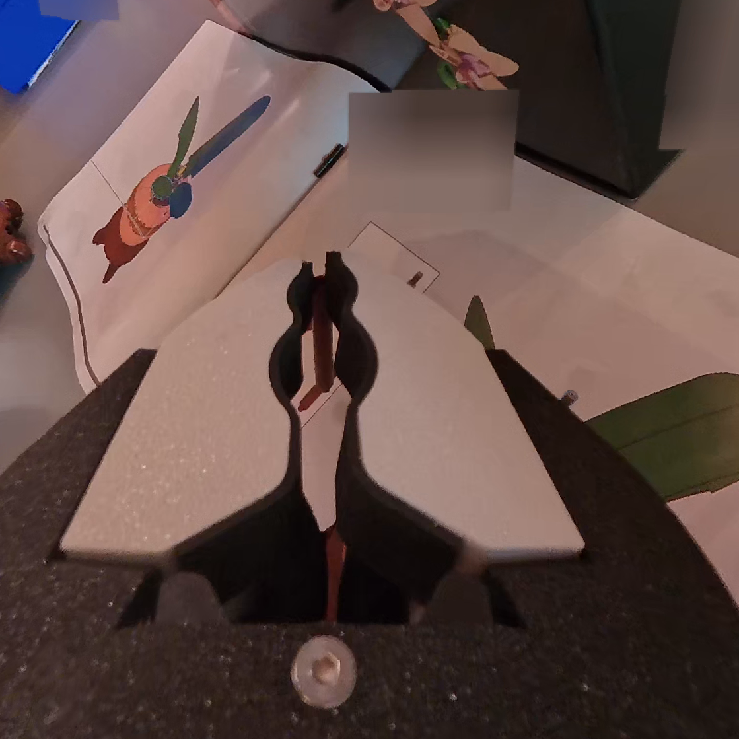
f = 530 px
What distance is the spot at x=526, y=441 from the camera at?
3.2 inches
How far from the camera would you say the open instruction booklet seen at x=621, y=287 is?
5.6 inches
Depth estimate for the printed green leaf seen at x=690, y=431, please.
5.0 inches
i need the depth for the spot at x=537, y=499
2.9 inches
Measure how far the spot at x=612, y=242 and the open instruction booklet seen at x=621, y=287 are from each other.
0.5 inches
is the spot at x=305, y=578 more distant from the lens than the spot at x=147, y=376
yes
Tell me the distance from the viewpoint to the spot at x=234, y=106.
10.3 inches
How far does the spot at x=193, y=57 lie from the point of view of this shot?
12.0 inches
